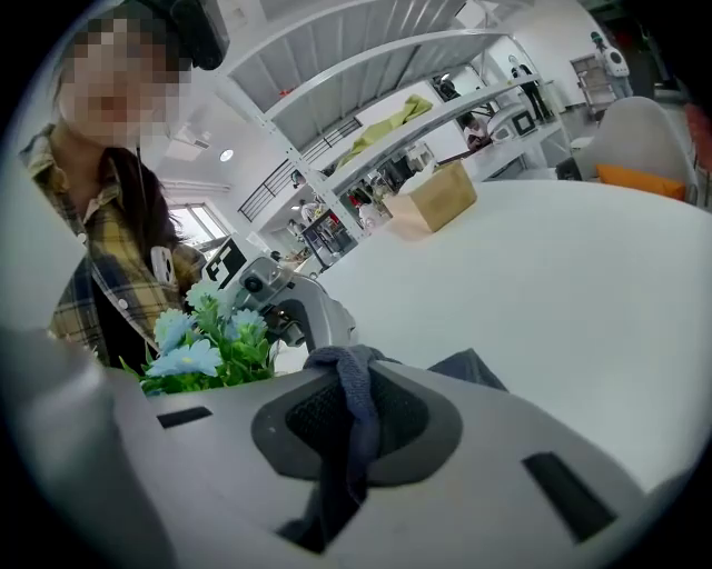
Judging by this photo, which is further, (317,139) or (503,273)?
(317,139)

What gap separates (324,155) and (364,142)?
22.700 feet

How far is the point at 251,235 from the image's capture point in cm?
452.4

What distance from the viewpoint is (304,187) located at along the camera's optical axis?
6383 millimetres

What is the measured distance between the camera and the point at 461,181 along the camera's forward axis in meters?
0.242

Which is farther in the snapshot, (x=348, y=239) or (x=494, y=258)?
(x=348, y=239)

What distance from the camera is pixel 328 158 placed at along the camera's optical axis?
5.957 meters

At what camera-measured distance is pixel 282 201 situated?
6512mm

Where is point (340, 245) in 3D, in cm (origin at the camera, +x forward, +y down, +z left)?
(338.1, -72.6, 42.7)

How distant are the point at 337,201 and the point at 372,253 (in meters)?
0.375

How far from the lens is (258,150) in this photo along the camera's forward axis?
5.132m

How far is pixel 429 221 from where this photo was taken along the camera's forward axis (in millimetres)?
272

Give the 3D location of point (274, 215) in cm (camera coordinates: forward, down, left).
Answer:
(669.3, -290.4, 388.4)

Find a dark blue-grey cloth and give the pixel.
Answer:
(353, 422)

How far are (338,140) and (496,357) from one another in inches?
323.49

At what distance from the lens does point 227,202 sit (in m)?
5.838

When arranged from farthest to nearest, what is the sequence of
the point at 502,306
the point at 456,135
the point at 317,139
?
the point at 456,135, the point at 317,139, the point at 502,306

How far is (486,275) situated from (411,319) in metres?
0.096

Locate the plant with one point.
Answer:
[206, 350]
